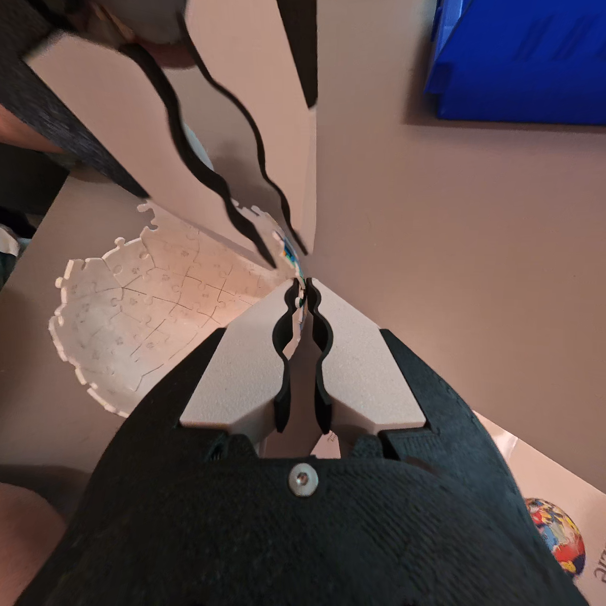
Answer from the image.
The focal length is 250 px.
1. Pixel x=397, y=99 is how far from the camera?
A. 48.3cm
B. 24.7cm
B.
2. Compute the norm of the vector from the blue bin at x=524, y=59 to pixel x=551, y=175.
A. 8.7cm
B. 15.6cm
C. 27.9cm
A.
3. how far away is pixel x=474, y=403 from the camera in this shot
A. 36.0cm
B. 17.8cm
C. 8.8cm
B.
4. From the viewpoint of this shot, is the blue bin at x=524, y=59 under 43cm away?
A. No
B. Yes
B.
